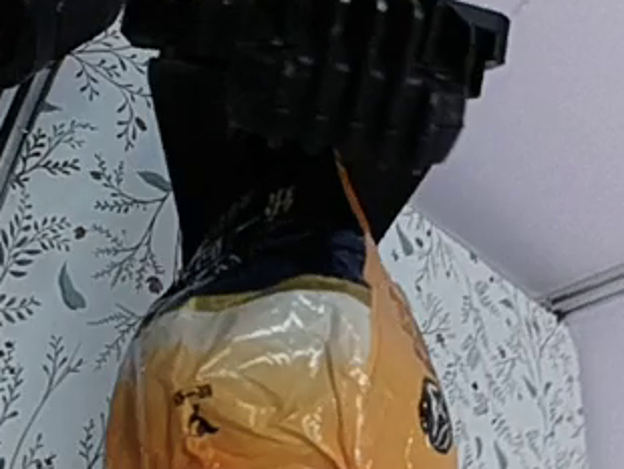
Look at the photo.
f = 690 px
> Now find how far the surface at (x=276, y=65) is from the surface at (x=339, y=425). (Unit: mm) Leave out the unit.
50
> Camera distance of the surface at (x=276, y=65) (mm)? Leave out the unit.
88
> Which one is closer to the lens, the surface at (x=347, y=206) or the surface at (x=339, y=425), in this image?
surface at (x=339, y=425)
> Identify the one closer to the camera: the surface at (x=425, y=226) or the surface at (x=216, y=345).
surface at (x=216, y=345)
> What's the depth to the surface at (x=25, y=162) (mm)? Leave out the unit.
376
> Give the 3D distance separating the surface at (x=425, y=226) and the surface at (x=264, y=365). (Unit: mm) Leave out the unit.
590
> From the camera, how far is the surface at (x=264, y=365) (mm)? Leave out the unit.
98
